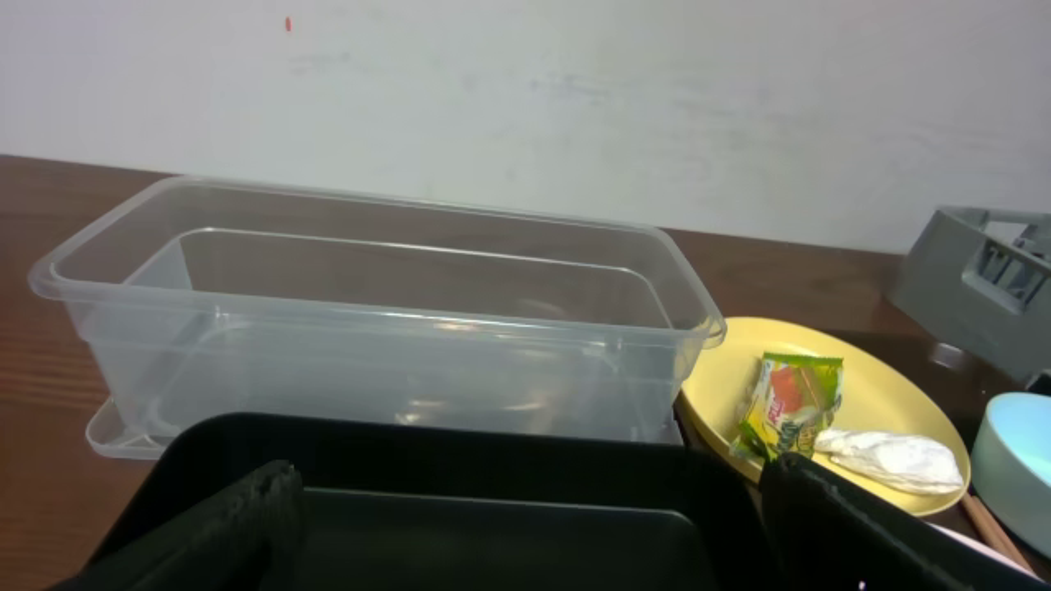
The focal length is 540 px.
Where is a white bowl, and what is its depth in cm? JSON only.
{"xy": [1012, 444], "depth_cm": 31.0}
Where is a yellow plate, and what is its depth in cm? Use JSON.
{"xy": [889, 404], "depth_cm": 37.6}
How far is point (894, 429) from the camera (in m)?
0.36
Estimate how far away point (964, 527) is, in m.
0.30
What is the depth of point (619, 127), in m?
0.56
